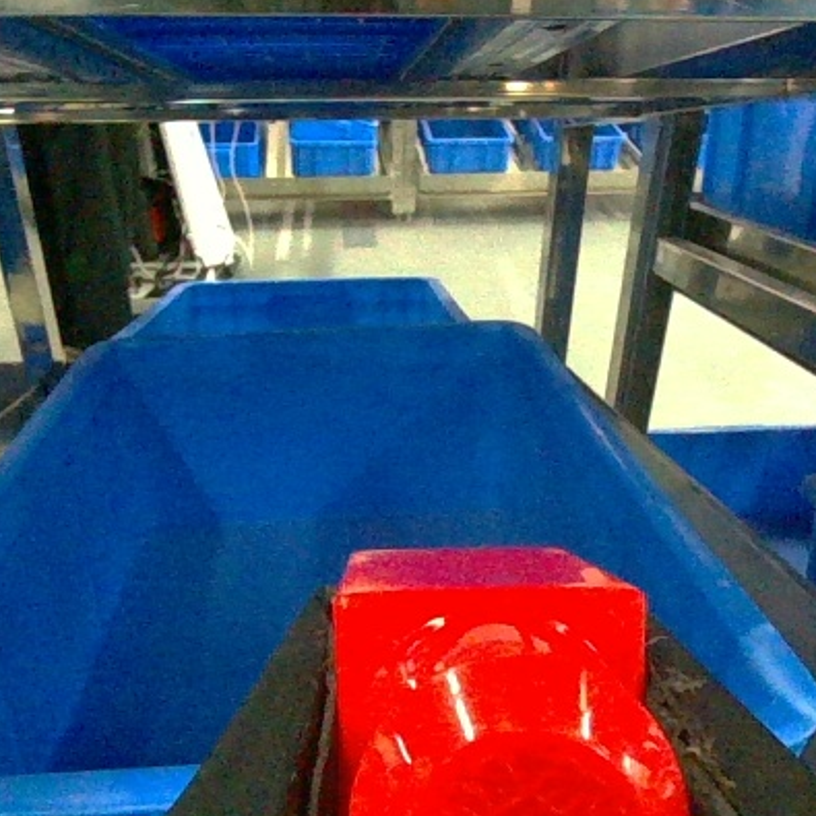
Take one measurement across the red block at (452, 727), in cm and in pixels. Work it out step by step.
Actual span ≈ 3.0 cm
Edges: (339, 727), (660, 727)
Span in pixels = 660 − 339 = 321 px
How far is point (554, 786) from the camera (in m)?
0.065
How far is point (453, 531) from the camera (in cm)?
65.9
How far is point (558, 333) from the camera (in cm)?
106.1
